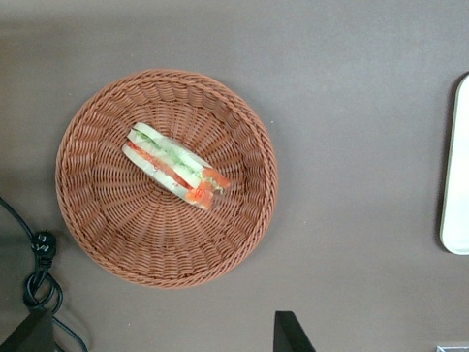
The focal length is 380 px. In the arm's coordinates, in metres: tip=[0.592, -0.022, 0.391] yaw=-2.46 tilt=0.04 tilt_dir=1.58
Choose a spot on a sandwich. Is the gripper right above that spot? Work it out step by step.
Sandwich: pixel (175, 165)
Spot straight below the gripper: (188, 195)
Gap right in the image ≈ -0.015 m
Gap up in the image ≈ 0.033 m
Image right, in the arm's axes = (cos(yaw), sin(yaw)) = (cos(-2.46), sin(-2.46)) = (-0.777, -0.630)
Image up, in the arm's axes = (-sin(yaw), cos(yaw)) = (0.630, -0.777)
Move = gap right × image right + gap up × image up = -0.015 × (-0.777, -0.630) + 0.033 × (0.630, -0.777) = (0.032, -0.016) m
New position = tip + move = (0.592, -0.022) + (0.032, -0.016) = (0.624, -0.038) m
Length of the move = √(0.032² + (-0.016)²) = 0.036 m
Lined up (within 0.02 m)? 0.036 ≥ 0.02, so no
